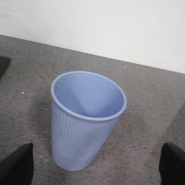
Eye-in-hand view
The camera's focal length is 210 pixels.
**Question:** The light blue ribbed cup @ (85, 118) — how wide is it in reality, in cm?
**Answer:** 7.1 cm

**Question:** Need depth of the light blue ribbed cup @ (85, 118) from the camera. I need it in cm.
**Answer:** 19.8 cm

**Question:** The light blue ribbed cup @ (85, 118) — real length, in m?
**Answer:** 0.114 m

